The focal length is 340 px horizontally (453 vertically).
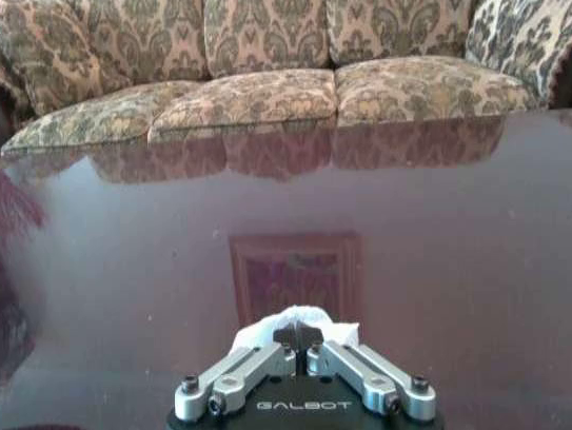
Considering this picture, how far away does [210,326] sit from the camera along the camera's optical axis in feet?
0.869

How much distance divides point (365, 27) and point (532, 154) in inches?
41.36

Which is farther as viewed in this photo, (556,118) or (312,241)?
(556,118)

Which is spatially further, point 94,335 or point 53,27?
point 53,27

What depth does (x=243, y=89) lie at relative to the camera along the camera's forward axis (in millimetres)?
1099

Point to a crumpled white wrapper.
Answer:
(262, 330)

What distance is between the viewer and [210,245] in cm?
36.0

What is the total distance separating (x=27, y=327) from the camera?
0.935 feet

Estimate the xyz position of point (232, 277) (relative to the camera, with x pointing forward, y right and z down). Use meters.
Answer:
(0.313, -0.050, 0.043)

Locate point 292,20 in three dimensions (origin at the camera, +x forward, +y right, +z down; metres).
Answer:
(1.428, 0.024, -0.600)

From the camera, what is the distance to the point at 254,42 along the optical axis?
1.453m

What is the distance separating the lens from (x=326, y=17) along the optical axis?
1423 mm

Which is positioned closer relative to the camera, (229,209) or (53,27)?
(229,209)

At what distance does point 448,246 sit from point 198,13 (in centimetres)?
143.7

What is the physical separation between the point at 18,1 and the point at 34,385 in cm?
143.5

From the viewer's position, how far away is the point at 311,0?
141.4 cm

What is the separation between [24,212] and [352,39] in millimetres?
1235

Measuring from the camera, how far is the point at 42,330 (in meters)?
0.280
